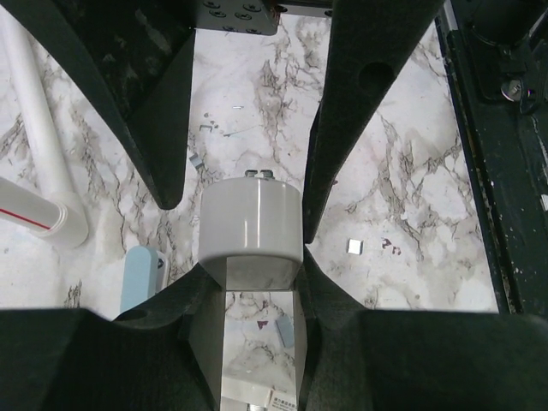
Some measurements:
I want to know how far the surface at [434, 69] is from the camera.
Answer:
0.388 m.
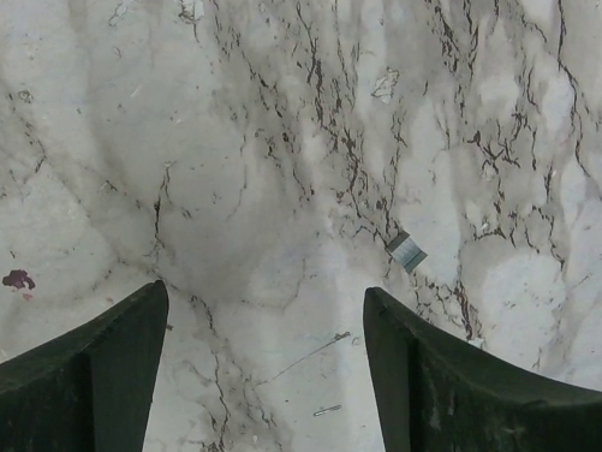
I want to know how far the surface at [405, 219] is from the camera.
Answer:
0.185 m.
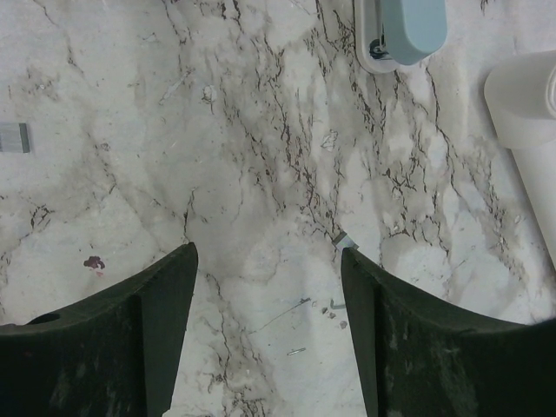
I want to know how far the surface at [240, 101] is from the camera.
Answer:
0.174 m.
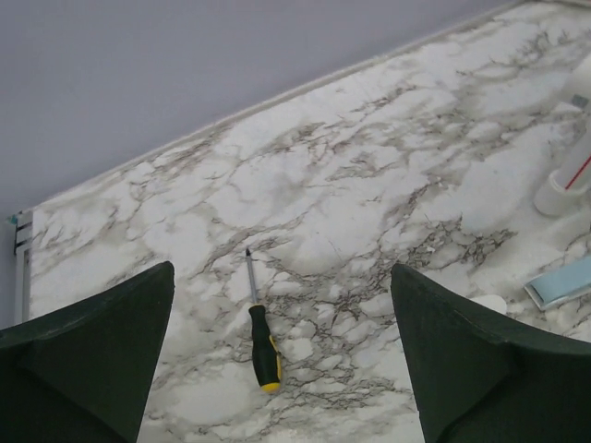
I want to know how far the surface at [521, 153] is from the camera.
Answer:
0.430 m.
